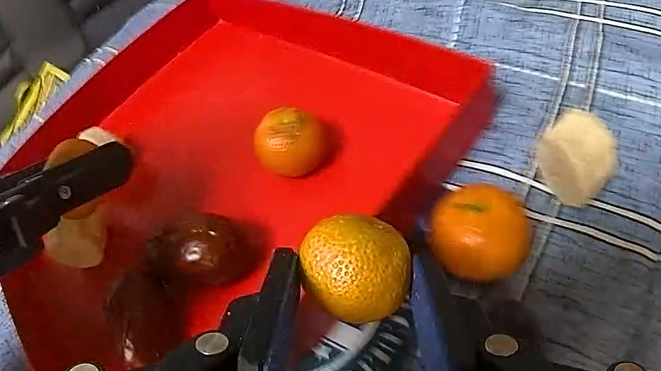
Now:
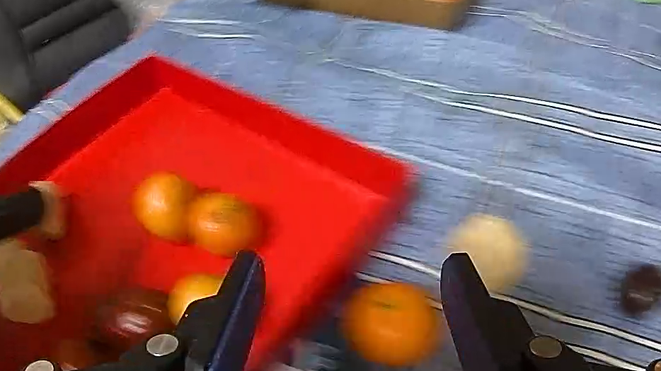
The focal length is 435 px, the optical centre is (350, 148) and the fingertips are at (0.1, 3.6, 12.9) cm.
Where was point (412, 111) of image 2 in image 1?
[483, 17]
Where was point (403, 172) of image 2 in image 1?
[481, 76]
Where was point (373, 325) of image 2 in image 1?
[460, 236]
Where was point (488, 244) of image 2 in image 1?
[579, 146]
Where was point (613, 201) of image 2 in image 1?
out of view
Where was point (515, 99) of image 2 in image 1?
[587, 3]
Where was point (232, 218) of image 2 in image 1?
[300, 138]
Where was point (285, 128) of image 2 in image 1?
[352, 42]
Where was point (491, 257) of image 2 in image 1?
[582, 160]
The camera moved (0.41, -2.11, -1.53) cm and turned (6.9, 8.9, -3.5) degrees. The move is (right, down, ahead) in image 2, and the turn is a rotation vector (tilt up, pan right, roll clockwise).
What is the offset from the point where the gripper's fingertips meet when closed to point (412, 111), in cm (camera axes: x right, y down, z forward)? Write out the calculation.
Match in image 1: (483, 17)
Lens distortion: too large to triangulate
Estimated depth: about 26.9 cm
Right of the camera = (x - centre x) * depth / focal length = (412 - 350) * 26.9 / 435 = 3.8 cm
Down from the camera = (y - centre y) * depth / focal length = (111 - 148) * 26.9 / 435 = -2.3 cm
Offset = (right, down, depth) - fingertips = (3.8, -2.3, 26.9) - (0.1, 3.6, 12.9) = (3.7, -5.9, 14.0) cm
Between the fingers? no
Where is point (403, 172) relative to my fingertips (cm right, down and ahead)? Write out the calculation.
Match in image 1: (481, 76)
Lens distortion: too large to triangulate
Estimated depth: about 20.9 cm
Right of the camera = (x - centre x) * depth / focal length = (403 - 350) * 20.9 / 435 = 2.5 cm
Down from the camera = (y - centre y) * depth / focal length = (172 - 148) * 20.9 / 435 = 1.2 cm
Offset = (right, down, depth) - fingertips = (2.5, 1.2, 20.9) - (0.1, 3.6, 12.9) = (2.4, -2.4, 8.0) cm
Between the fingers? no
